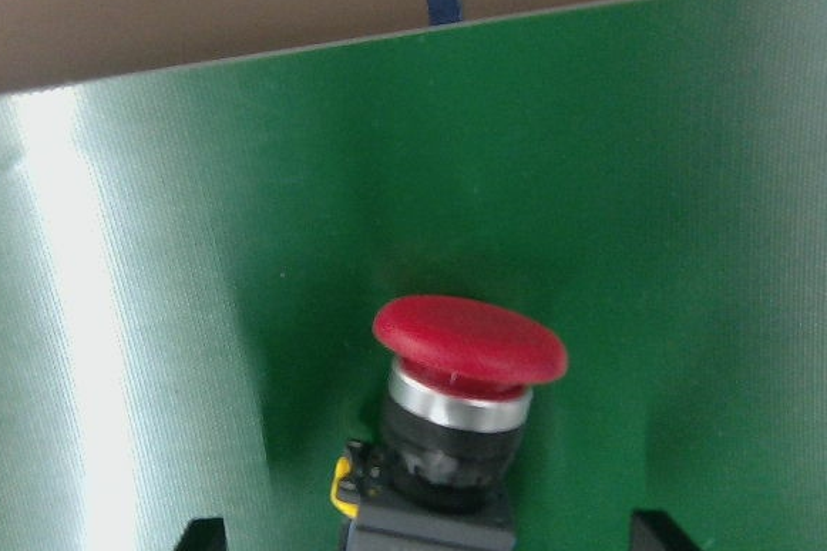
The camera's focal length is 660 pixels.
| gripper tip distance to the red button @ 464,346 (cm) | 5.5 |
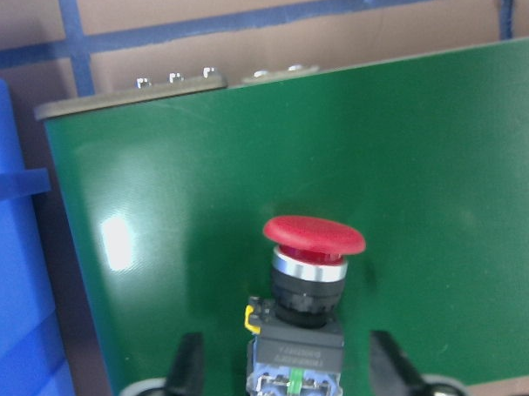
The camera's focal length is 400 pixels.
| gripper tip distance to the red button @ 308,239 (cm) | 4.6 |
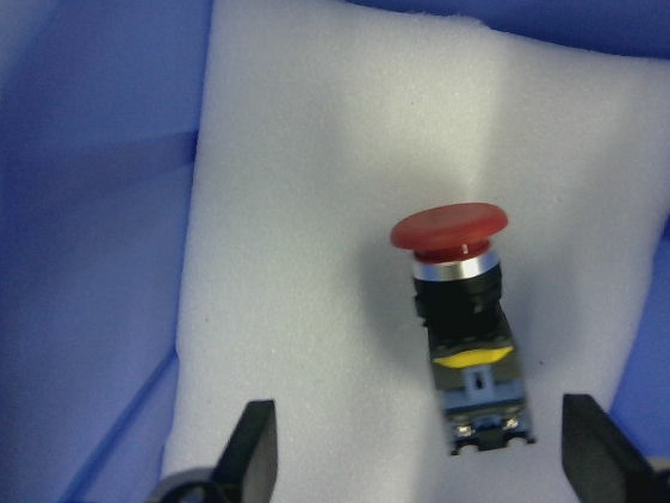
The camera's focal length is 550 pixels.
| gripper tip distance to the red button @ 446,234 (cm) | 5.5 |
